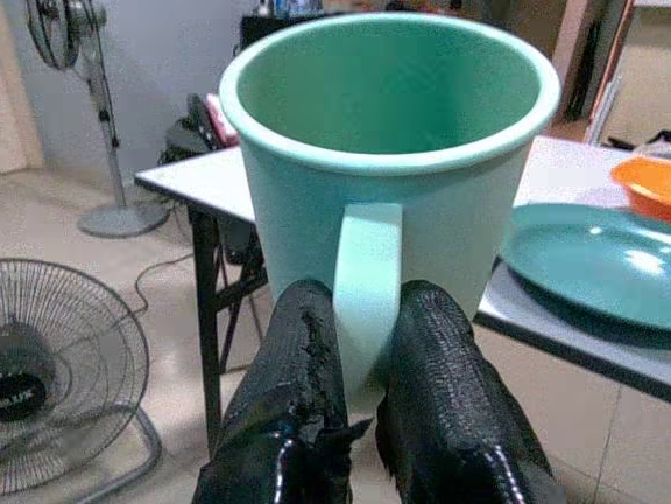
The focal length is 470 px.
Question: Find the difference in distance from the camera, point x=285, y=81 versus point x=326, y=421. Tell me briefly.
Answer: 3.0 inches behind.

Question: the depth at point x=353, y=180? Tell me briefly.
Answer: About 3.6 inches from the camera.

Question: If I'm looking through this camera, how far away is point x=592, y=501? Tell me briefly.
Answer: I'd estimate 37.3 inches.

